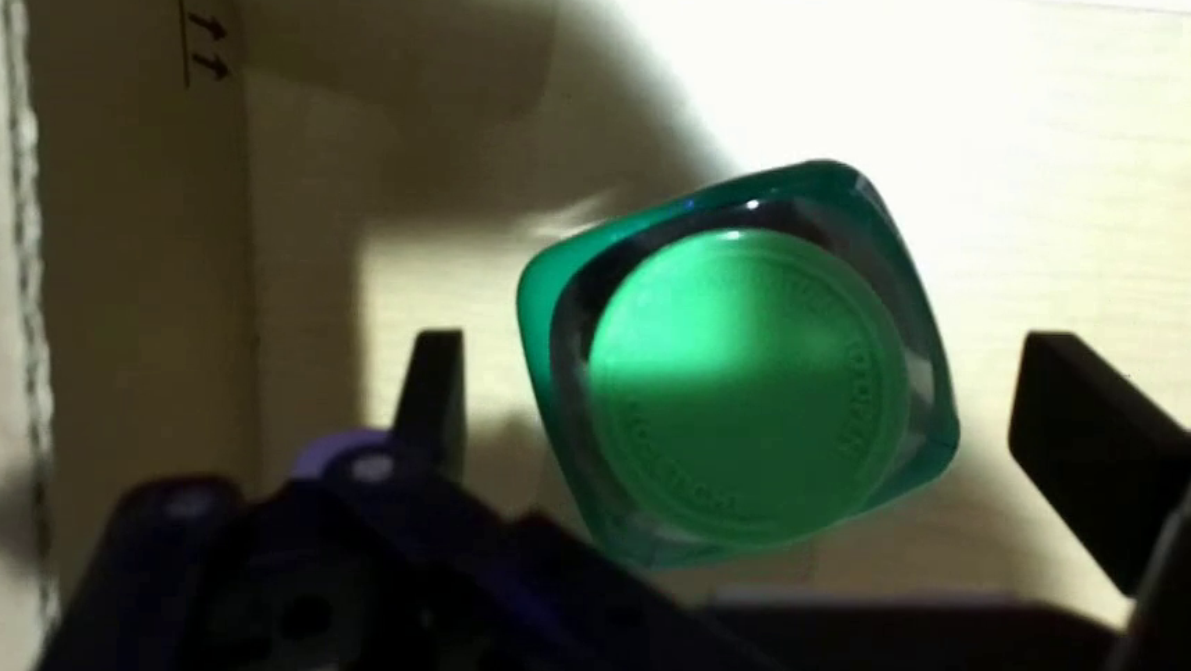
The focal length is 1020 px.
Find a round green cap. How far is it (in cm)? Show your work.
Location: (744, 354)
Edge pixels: (587, 388), (907, 388)
Size in pixels = 907 - 587 = 320 px
Actual size ≈ 5.5 cm
Depth = focal length · actual size / size in pixels = 1020 · 5.5 / 320 = 17.5 cm
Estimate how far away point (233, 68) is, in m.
0.38
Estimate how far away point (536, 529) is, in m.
0.10
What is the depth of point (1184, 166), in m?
0.37
